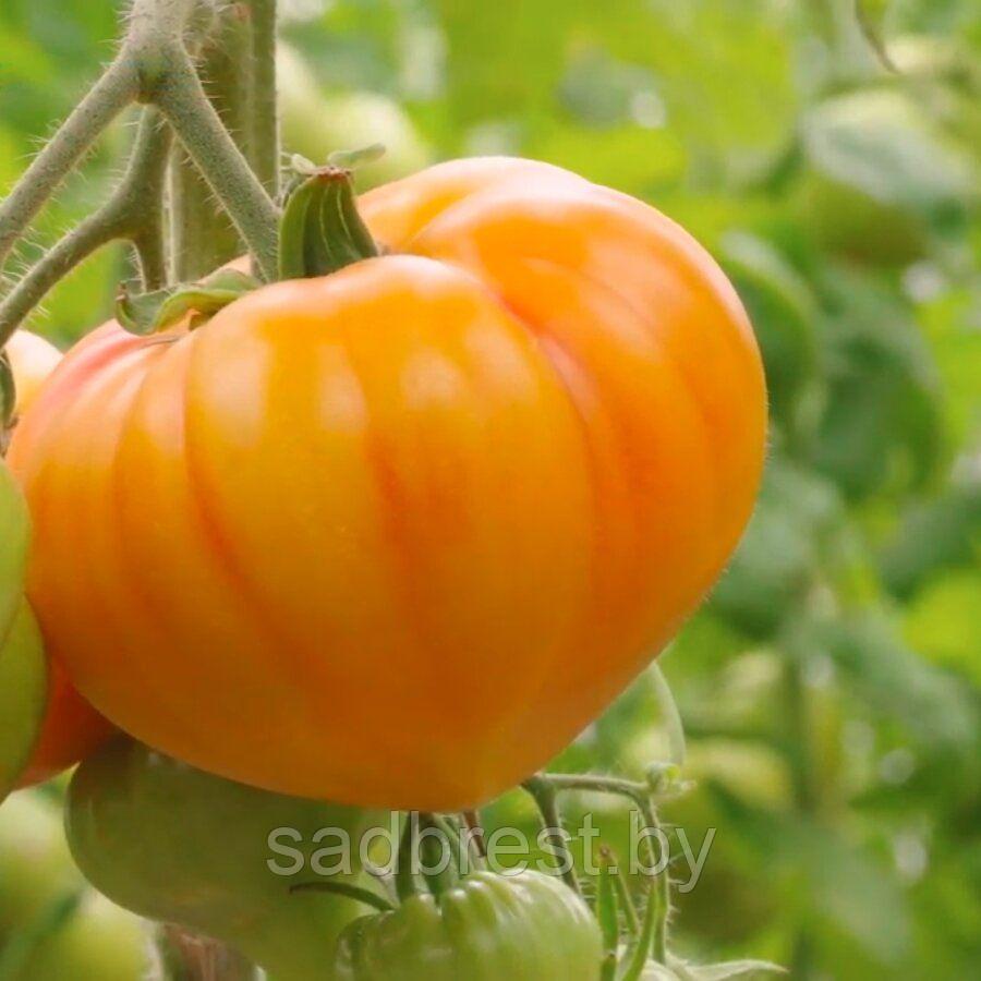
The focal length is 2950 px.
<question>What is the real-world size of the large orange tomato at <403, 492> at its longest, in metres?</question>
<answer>Somewhere around 0.10 m.</answer>
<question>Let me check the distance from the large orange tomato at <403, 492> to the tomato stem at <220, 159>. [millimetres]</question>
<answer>Just about 62 mm.</answer>
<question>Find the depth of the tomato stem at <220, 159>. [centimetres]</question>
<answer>41 cm, roughly.</answer>
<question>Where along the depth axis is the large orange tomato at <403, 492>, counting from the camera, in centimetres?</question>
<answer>Maybe 38 cm.</answer>
